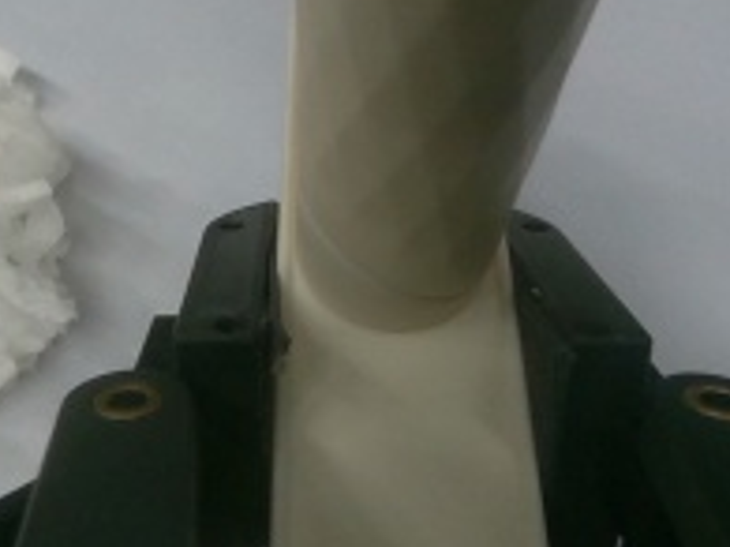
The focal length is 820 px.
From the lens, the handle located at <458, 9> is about 54mm away.
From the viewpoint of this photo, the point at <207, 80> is 221mm away.
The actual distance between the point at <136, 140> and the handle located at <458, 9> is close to 171mm.
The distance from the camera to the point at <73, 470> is 64mm.
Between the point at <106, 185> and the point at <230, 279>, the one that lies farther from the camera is the point at <106, 185>.
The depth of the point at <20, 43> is 230mm.
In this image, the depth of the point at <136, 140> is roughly 211mm.
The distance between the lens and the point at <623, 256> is 193mm.
